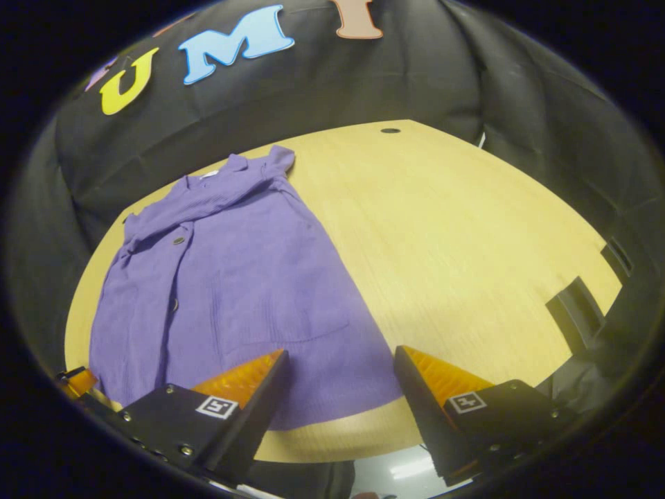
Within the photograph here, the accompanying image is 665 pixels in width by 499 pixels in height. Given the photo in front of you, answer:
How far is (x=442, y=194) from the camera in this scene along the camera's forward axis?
0.797 ft

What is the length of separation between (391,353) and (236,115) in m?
0.701

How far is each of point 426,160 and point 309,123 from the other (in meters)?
0.410

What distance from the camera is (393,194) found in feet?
0.847

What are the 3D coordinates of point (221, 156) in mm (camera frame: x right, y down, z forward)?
(-348, -328, 577)

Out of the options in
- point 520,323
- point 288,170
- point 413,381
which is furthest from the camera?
point 288,170

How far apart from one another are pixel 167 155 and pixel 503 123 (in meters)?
1.061

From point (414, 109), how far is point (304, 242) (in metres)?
0.650

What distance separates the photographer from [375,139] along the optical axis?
42.0 centimetres

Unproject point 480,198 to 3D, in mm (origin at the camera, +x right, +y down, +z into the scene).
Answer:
(183, -74, 226)

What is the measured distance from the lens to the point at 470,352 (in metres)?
0.118

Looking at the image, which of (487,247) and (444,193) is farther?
(444,193)

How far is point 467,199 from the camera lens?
230mm

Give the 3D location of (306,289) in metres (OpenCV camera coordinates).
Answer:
(-0.021, 0.037, 0.177)

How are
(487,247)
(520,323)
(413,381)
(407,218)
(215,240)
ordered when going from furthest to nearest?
(215,240), (407,218), (487,247), (520,323), (413,381)

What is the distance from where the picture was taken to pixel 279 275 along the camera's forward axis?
19.2cm

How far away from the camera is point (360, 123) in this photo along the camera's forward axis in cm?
57.4

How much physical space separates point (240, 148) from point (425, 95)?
0.599 meters

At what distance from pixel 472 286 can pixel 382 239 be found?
0.098 metres

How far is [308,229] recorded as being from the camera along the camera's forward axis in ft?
0.757

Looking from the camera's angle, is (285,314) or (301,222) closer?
(285,314)

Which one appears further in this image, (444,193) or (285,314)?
(444,193)

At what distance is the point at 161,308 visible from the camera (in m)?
0.185
